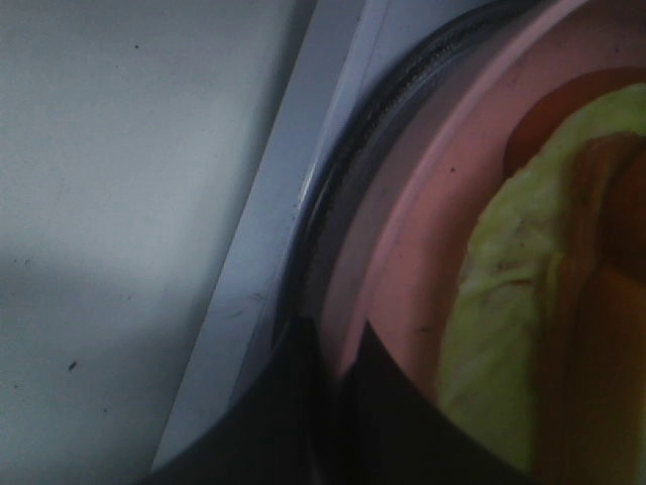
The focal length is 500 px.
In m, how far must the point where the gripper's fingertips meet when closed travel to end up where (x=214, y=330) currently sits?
0.05

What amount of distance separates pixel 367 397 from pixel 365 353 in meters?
0.02

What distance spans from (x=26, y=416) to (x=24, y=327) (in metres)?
0.03

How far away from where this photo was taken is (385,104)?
15.6cm

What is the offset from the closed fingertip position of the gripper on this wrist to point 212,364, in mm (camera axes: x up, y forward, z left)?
(-11, 30, 33)

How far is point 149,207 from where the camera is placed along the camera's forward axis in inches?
6.64

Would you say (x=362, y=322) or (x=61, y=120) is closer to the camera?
(x=362, y=322)

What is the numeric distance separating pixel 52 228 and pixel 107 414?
6.5 centimetres

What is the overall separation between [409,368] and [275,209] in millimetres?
61

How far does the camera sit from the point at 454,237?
11.6 cm

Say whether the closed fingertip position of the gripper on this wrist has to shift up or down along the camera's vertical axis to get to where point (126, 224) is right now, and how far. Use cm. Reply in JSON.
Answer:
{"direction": "up", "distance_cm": 3.1}

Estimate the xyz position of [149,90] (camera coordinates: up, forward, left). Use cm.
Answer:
(4.3, 16.5, 5.6)

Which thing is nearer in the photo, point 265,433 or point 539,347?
point 265,433

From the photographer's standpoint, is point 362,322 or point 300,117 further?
point 300,117

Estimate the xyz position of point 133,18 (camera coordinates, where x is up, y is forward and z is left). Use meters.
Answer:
(0.064, 0.158, 0.059)

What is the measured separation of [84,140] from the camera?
0.509 feet

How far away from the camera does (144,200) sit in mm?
168

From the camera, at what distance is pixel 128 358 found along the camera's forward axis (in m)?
0.17

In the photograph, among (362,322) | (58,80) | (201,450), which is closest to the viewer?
(201,450)

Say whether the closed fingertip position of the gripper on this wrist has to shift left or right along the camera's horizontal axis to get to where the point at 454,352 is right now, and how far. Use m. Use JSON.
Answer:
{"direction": "right", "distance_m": 0.030}

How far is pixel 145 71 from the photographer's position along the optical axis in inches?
6.41

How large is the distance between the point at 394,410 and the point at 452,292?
0.04 meters

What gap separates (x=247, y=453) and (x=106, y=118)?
12.5 centimetres

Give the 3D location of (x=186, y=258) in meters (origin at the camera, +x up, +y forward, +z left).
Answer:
(-0.012, 0.178, 0.048)

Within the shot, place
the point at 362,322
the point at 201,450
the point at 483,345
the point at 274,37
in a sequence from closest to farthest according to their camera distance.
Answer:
the point at 201,450, the point at 362,322, the point at 483,345, the point at 274,37

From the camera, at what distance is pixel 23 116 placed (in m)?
0.14

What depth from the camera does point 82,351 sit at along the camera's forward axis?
16.2cm
